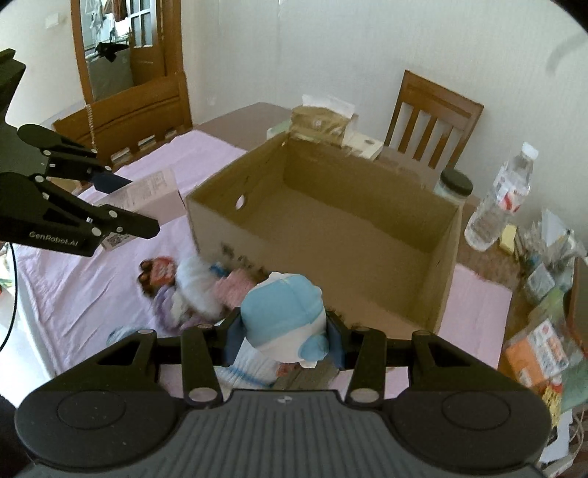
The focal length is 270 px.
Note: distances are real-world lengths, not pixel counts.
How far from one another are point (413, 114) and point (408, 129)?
8.1cm

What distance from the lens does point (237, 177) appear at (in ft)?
1.197

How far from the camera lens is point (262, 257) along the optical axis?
0.283 meters

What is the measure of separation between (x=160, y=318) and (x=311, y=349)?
9.38 inches

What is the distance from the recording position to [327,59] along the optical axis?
3.844 feet

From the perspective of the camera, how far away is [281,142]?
418 millimetres

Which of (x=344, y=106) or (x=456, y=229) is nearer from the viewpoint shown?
(x=456, y=229)

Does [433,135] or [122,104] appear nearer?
[122,104]

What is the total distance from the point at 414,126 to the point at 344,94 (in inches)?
16.37

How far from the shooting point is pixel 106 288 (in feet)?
1.068

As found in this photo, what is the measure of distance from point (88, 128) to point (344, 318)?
705 mm

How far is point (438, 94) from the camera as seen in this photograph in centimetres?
90.8

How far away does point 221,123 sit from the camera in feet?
2.145

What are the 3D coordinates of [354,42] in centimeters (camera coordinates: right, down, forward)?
(33.9, -101.5, 102.3)

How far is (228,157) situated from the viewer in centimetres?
53.4

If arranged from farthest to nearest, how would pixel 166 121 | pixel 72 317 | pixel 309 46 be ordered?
pixel 309 46, pixel 166 121, pixel 72 317

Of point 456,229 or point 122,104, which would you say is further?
point 122,104

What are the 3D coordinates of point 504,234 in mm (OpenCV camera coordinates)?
(464, -34, 442)

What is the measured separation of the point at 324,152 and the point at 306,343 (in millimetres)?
357

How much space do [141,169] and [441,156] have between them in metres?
1.206

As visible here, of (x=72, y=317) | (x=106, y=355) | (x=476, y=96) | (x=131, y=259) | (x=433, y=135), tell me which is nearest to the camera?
(x=106, y=355)

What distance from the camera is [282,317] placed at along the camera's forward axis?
0.358 ft

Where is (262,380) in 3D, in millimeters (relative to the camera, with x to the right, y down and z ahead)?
(-21, 126, 246)
